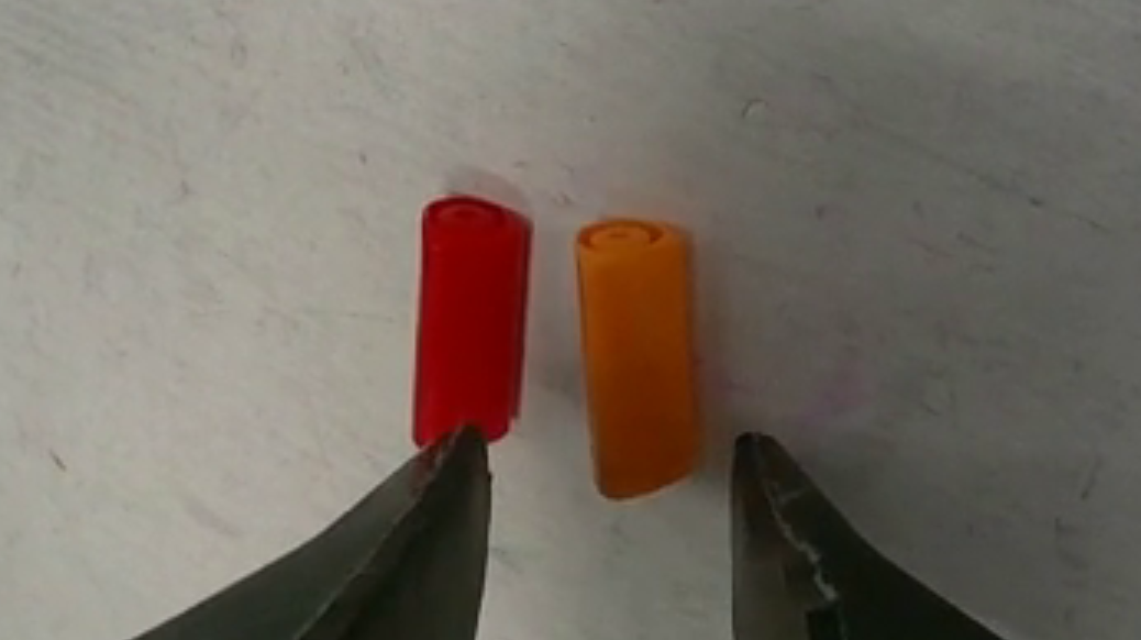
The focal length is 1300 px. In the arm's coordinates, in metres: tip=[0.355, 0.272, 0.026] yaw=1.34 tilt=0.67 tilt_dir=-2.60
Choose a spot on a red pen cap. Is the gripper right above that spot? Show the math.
Red pen cap: at (473, 242)
Going straight down, the gripper lands at: (608, 461)
Offset right in the image ≈ -0.019 m
Offset up in the image ≈ 0.022 m
Image right, in the arm's axes = (cos(yaw), sin(yaw)) = (cos(1.34), sin(1.34)) = (0.229, 0.973)
Image up, in the arm's axes = (-sin(yaw), cos(yaw)) = (-0.973, 0.229)
Move = offset right × image right + offset up × image up = -0.019 × (0.229, 0.973) + 0.022 × (-0.973, 0.229) = (-0.026, -0.013) m
Target = tip + move = (0.355, 0.272) + (-0.026, -0.013) = (0.329, 0.259) m
Length of the move = √((-0.026)² + (-0.013)²) = 0.029 m
Lined up (within 0.02 m)? 0.029 ≥ 0.02, so no
